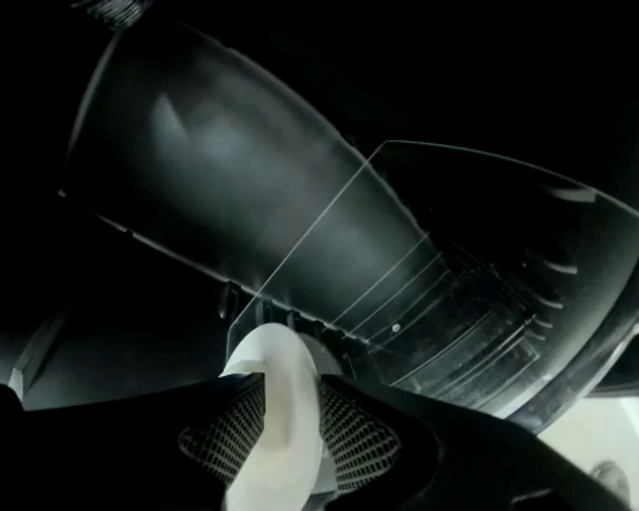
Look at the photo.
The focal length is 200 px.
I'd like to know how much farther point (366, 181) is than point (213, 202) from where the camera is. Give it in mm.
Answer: About 45 millimeters
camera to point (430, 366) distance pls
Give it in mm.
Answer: About 440 millimeters
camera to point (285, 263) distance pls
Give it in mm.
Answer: About 340 millimeters
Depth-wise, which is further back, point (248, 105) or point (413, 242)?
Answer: Point (413, 242)
